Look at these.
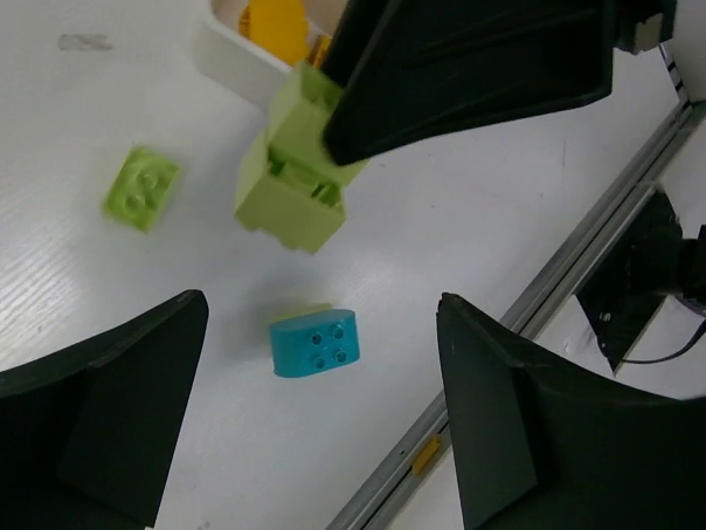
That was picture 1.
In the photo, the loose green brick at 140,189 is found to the left of the gripper.
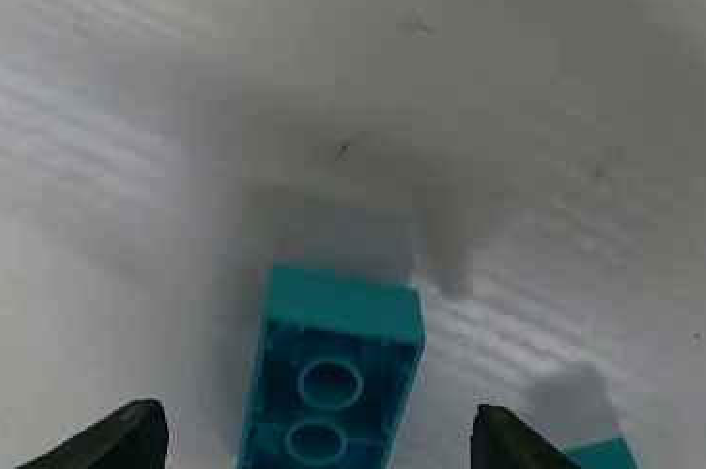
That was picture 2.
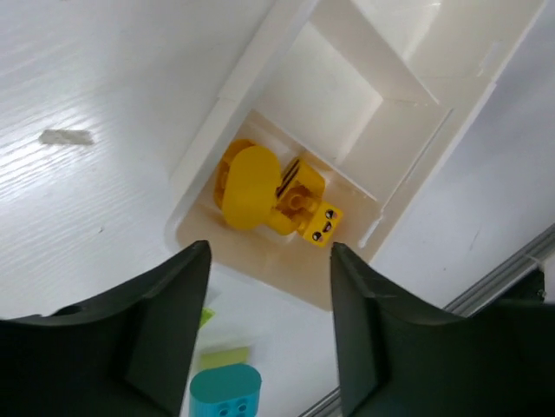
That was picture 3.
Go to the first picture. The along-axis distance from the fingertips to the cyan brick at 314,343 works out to 6.1cm.
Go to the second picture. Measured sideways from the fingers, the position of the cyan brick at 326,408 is 0.4cm right.
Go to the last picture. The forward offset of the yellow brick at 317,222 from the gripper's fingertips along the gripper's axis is 8.1cm.
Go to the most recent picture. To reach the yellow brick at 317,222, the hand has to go right.
